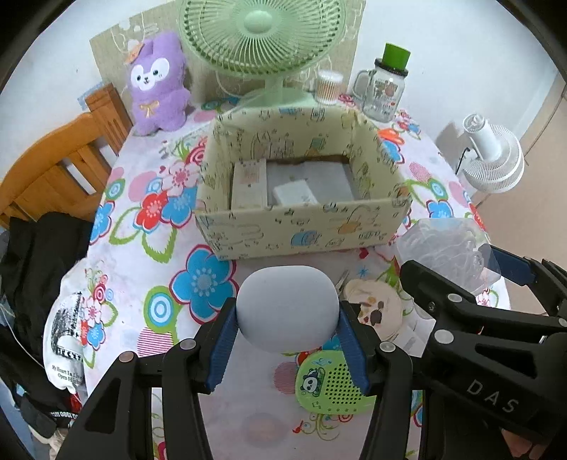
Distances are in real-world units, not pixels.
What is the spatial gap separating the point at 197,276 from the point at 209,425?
176 mm

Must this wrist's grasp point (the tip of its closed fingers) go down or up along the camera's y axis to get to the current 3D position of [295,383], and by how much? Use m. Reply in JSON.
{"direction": "down", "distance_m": 0.104}

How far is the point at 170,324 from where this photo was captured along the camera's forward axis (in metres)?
0.213

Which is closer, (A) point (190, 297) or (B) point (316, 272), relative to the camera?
(B) point (316, 272)

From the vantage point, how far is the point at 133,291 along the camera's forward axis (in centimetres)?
22.5

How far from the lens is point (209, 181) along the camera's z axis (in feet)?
0.606

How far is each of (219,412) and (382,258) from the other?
0.871 feet

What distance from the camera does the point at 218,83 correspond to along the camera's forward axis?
1.223 feet

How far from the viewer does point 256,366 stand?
0.201 m

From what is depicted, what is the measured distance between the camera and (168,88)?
0.928ft

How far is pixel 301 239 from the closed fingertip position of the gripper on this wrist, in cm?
9.1

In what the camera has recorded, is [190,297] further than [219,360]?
Yes

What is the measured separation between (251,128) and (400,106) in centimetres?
48.1

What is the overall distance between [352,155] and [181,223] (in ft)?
0.825

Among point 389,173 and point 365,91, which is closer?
point 389,173

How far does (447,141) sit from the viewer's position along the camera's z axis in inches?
24.39

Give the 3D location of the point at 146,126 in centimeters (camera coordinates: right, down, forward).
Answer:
(-28.7, -24.8, 33.0)

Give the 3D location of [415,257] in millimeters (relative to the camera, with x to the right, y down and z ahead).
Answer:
(76, 6, 111)

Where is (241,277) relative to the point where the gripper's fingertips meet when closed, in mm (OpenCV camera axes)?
(-49, 0, 109)

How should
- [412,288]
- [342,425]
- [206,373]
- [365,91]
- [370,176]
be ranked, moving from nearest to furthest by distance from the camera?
[206,373] < [412,288] < [342,425] < [370,176] < [365,91]

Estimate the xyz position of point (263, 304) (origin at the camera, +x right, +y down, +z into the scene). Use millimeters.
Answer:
(-11, 28, 104)

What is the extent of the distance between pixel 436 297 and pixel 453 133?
913 millimetres

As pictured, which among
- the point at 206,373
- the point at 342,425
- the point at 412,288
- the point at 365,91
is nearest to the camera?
the point at 206,373

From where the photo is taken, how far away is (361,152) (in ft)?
0.814

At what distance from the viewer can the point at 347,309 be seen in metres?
0.105

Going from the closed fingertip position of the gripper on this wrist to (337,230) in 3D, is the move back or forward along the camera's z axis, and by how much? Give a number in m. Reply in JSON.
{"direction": "forward", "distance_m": 0.068}

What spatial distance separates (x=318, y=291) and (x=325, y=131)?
0.232m
